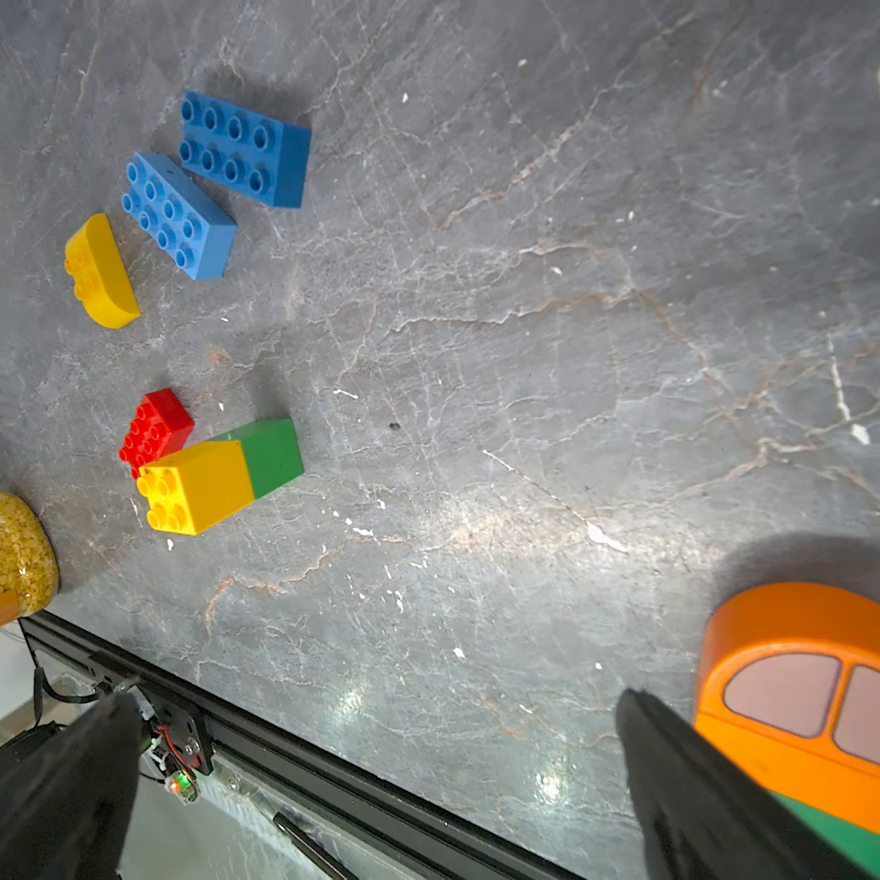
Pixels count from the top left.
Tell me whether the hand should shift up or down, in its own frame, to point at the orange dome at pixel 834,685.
down
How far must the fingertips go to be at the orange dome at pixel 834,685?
142 millimeters
